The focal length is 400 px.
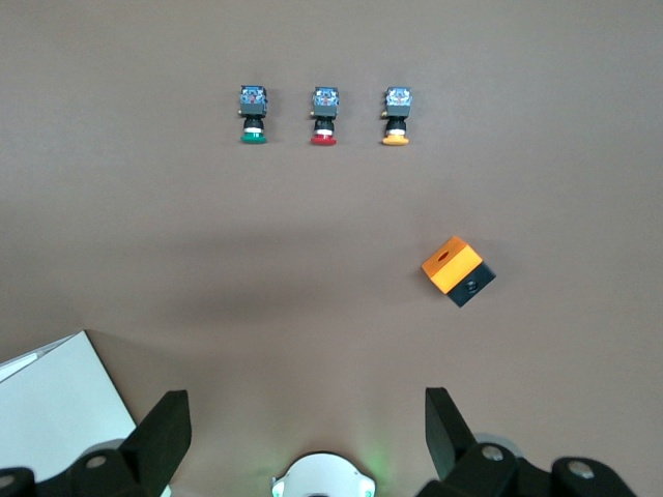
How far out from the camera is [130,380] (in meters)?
0.712

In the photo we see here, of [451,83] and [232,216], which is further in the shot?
[232,216]

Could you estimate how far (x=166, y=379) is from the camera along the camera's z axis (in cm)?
71.1

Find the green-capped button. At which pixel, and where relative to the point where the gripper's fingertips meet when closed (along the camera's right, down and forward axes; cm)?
(253, 114), offset (-10.7, -25.7, 41.8)

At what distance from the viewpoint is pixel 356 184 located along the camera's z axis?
627 mm

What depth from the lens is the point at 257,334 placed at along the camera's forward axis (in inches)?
27.08

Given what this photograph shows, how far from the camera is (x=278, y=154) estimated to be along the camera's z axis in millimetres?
620

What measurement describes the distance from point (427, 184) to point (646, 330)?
0.450 m

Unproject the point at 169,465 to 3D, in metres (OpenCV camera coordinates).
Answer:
(-0.053, 0.069, 0.128)

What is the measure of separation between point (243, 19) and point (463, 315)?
57.2cm

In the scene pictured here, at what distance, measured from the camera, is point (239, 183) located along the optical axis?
2.071ft

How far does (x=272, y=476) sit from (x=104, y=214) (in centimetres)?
56.1

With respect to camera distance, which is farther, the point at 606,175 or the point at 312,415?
the point at 312,415

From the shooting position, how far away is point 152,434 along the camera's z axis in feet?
0.393

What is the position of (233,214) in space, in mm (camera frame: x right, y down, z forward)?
(-161, -57, 642)

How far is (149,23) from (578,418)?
3.138 feet

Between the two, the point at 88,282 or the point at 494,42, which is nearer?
the point at 494,42

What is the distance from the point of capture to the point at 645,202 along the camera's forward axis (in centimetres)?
61.9
